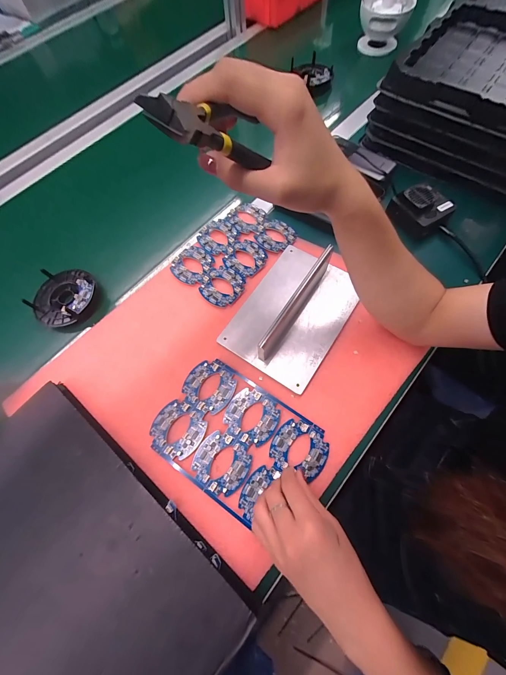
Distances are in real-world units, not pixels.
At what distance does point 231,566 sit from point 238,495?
0.070 meters

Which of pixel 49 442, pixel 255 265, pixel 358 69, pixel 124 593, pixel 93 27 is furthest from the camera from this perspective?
pixel 93 27

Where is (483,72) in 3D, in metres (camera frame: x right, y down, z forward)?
(0.387, -0.446, 0.447)

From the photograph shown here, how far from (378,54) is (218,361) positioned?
858mm

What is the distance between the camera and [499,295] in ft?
0.925

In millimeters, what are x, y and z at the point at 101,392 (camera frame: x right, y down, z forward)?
(-212, 76, 371)

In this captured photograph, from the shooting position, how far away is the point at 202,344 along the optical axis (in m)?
0.385

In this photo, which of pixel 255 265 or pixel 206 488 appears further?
pixel 255 265

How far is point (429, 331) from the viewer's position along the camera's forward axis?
1.024 ft

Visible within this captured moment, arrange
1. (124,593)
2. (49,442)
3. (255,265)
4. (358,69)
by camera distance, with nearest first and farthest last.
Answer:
(124,593) < (49,442) < (255,265) < (358,69)

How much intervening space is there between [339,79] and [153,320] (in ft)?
2.576

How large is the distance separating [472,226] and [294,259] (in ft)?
1.022

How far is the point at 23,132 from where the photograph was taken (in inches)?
41.16

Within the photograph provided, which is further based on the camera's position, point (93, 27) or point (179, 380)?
point (93, 27)

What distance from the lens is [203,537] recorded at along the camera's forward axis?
0.302 metres

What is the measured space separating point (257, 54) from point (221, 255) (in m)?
0.772

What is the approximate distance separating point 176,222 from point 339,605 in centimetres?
83.8

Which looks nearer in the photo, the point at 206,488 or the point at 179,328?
the point at 206,488

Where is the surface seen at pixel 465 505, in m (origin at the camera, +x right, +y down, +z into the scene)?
(0.166, 0.131, 0.208)

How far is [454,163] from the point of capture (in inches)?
17.74

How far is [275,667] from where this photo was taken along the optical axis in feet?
2.540

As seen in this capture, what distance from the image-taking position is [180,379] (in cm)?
36.9

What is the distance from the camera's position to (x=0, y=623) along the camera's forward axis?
278 mm
